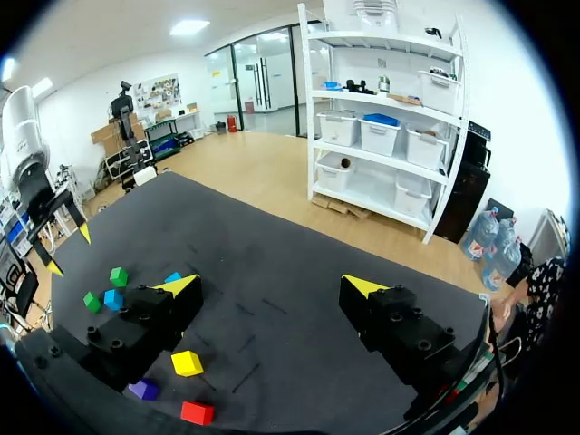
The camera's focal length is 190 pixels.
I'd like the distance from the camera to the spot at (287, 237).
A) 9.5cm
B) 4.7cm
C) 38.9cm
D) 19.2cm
C) 38.9cm
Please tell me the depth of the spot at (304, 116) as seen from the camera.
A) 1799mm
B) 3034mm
B) 3034mm
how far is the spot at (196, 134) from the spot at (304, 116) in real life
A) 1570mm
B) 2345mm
B) 2345mm
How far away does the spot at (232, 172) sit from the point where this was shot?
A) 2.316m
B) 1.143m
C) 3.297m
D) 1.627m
A) 2.316m
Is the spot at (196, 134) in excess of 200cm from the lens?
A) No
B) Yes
B) Yes
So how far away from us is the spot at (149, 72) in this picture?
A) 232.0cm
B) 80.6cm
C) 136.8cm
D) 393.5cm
A) 232.0cm
